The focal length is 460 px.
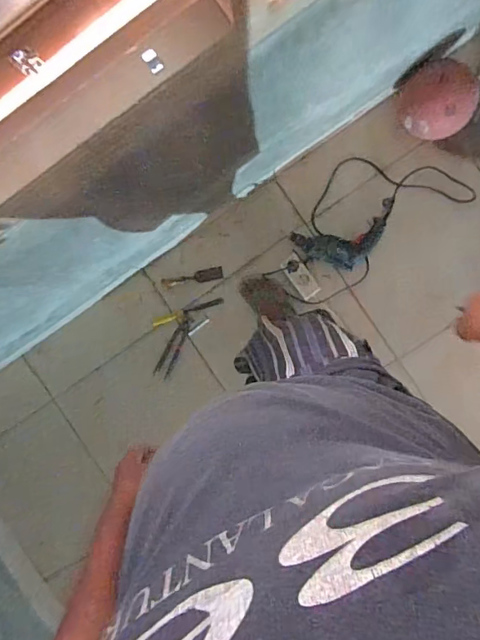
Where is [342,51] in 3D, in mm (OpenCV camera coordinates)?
(187, -488, 841)

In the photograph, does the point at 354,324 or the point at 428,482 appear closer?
the point at 428,482

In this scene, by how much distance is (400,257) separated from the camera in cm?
139.0

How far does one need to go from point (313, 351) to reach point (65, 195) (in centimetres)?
47.3

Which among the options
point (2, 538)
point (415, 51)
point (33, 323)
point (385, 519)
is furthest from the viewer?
point (2, 538)

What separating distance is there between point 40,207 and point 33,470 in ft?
3.752

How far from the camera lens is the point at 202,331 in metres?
1.477

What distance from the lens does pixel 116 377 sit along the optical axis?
5.067ft

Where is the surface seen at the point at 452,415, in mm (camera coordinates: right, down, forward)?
(623, 279, 1353)

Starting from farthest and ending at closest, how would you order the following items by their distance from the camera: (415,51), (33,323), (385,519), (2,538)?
(2,538) > (33,323) > (415,51) > (385,519)

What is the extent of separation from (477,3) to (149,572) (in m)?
1.342

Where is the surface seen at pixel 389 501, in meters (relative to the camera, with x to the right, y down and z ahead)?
(0.081, 0.098, 0.249)

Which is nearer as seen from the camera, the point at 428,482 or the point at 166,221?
the point at 428,482

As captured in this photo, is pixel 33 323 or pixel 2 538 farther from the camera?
pixel 2 538

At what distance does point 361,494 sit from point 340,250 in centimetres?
121.1

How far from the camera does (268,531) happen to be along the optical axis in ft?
0.924

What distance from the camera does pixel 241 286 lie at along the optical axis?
142.2 cm

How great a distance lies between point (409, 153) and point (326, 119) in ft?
1.012

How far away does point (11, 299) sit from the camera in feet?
3.629

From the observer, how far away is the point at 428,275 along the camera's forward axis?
1.382 metres

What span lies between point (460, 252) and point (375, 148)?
1.294ft

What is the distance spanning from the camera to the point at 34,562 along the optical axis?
59.36 inches

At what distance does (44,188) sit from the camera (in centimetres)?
67.2
